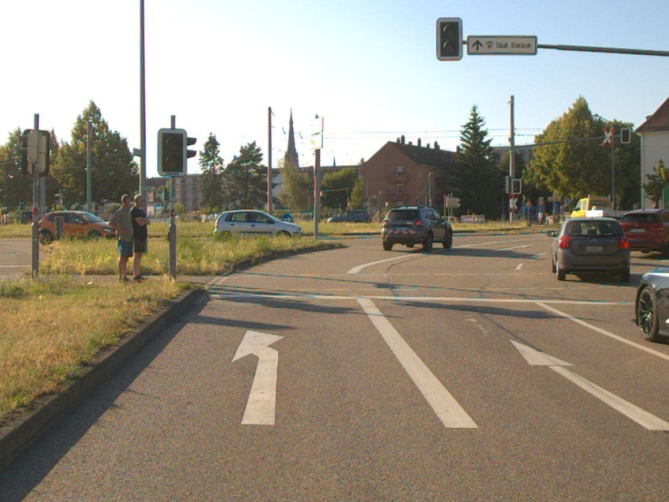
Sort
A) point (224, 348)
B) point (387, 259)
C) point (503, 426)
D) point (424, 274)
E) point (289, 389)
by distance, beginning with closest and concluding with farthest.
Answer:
1. point (503, 426)
2. point (289, 389)
3. point (224, 348)
4. point (424, 274)
5. point (387, 259)

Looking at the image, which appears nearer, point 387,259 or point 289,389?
point 289,389

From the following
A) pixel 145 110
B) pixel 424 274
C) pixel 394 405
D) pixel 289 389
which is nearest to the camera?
pixel 394 405

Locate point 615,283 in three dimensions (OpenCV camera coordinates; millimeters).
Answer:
(6224, 690, 20934)

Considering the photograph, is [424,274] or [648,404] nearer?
[648,404]

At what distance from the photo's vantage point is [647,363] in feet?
32.9

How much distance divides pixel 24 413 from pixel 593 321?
9602mm

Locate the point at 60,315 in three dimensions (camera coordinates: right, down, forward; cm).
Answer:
(-345, 77, 1166)

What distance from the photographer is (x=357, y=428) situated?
6.74 m

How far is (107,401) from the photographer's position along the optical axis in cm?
743

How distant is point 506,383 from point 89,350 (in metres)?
3.85

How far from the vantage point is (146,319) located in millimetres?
11661

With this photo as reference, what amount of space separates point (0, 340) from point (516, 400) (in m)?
5.19

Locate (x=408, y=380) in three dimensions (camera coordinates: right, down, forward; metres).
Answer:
(0.68, 1.13, 8.66)

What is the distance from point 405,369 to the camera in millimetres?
9345

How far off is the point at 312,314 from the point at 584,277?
10.9 metres

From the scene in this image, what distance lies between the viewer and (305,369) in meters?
9.12

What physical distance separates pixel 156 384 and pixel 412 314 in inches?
263

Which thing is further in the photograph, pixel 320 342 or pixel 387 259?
pixel 387 259

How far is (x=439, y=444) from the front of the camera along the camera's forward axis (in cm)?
630

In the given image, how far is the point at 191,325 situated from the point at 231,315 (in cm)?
144

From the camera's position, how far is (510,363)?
9.81 metres

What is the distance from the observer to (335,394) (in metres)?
7.94
